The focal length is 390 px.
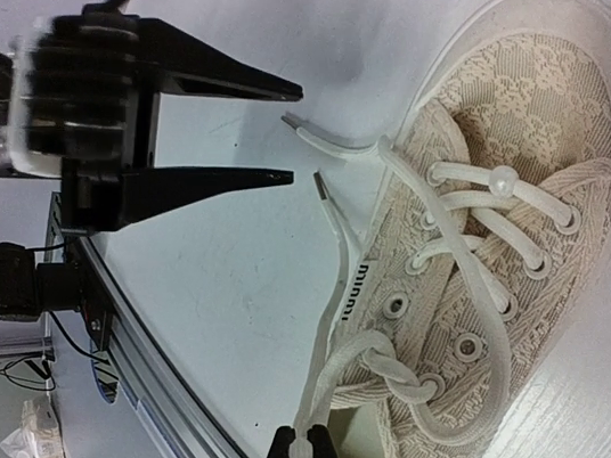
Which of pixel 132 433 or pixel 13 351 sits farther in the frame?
pixel 13 351

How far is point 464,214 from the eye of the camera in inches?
4.45

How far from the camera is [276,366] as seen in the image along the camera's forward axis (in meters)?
0.243

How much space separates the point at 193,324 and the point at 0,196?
17.53 inches

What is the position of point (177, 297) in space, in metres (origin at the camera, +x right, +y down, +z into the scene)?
(-0.112, 0.060, 0.327)

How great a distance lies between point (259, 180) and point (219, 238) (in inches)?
4.81

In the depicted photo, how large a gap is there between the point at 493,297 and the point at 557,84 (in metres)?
0.072

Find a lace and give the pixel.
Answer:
[315,406]

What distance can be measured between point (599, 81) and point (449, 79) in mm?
52

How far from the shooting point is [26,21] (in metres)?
0.402

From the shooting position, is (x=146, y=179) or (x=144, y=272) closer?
(x=146, y=179)

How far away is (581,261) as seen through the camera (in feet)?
0.310

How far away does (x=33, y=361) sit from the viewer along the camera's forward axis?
60.9cm

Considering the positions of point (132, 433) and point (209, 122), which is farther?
point (132, 433)

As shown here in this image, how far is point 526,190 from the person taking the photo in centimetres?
10.0

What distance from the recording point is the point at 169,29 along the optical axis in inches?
5.60

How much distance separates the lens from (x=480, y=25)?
0.375 feet

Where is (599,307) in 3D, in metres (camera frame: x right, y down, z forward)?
(0.118, 0.030, 0.125)
